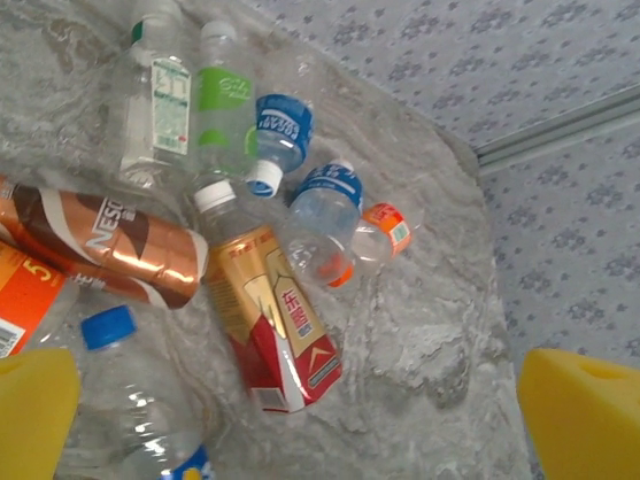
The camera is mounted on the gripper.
Scanning the photo from top to bottom, do you reach the blue-capped bottle located at (320,230) after the blue cap located at (109,325)? -> no
With x increasing toward the image's left edge, which of the white ribbed cap located at (214,29) or the blue cap located at (109,325) has the larger x? -> the blue cap
A caption banner slides in from one edge of the photo. From which edge, top or bottom, must it come to cover the blue-capped bottle located at (320,230) before the blue cap located at (109,325)? -> top
Would moving the gripper rightward in the image take it from the blue cap located at (109,325) toward the blue-capped bottle located at (320,230)? -> yes
To move the view from the blue-capped bottle located at (320,230) over to the white ribbed cap located at (214,29), should the frame pan right or left? -> left
